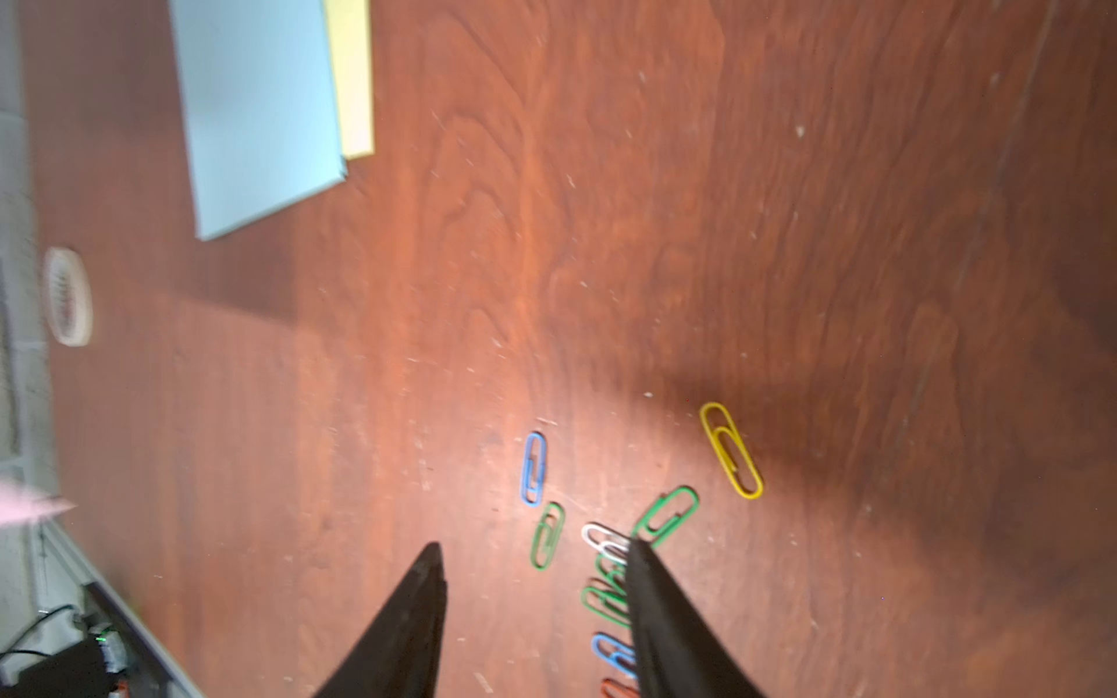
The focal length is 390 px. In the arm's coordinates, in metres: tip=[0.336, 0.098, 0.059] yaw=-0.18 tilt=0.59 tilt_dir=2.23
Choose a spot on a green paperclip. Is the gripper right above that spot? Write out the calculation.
Green paperclip: at (544, 524)
Where the gripper would land: (605, 484)
Error right in the image ≈ -0.024 m
Error up in the image ≈ -0.020 m
Image right, in the arm's axes = (cos(yaw), sin(yaw)) = (cos(-0.18), sin(-0.18)) = (0.984, -0.179)
Image up, in the arm's axes = (-sin(yaw), cos(yaw)) = (0.179, 0.984)
Move = error right · image right + error up · image up = -0.024 · (0.984, -0.179) + (-0.020) · (0.179, 0.984) = (-0.027, -0.015) m
Target = tip + move = (0.336, 0.098) + (-0.027, -0.015) = (0.309, 0.083) m
Length of the move = √((-0.027)² + (-0.015)²) = 0.031 m
Lined up (within 0.02 m)? 0.031 ≥ 0.02, so no
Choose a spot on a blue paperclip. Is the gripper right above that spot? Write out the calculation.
Blue paperclip: at (533, 476)
Where the gripper would land: (605, 484)
Error right in the image ≈ -0.029 m
Error up in the image ≈ -0.002 m
Image right, in the arm's axes = (cos(yaw), sin(yaw)) = (cos(-0.18), sin(-0.18)) = (0.984, -0.179)
Image up, in the arm's axes = (-sin(yaw), cos(yaw)) = (0.179, 0.984)
Move = error right · image right + error up · image up = -0.029 · (0.984, -0.179) + (-0.002) · (0.179, 0.984) = (-0.029, 0.003) m
Target = tip + move = (0.336, 0.098) + (-0.029, 0.003) = (0.307, 0.101) m
Length of the move = √((-0.029)² + 0.003²) = 0.029 m
Lined up (within 0.02 m)? 0.029 ≥ 0.02, so no
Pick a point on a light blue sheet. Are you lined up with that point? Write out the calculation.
Light blue sheet: at (250, 47)
Where the gripper would land: (605, 484)
Error right in the image ≈ -0.205 m
Error up in the image ≈ 0.191 m
Image right, in the arm's axes = (cos(yaw), sin(yaw)) = (cos(-0.18), sin(-0.18)) = (0.984, -0.179)
Image up, in the arm's axes = (-sin(yaw), cos(yaw)) = (0.179, 0.984)
Move = error right · image right + error up · image up = -0.205 · (0.984, -0.179) + 0.191 · (0.179, 0.984) = (-0.168, 0.225) m
Target = tip + move = (0.336, 0.098) + (-0.168, 0.225) = (0.168, 0.323) m
Length of the move = √((-0.168)² + 0.225²) = 0.281 m
Lined up (within 0.02 m)? 0.281 ≥ 0.02, so no
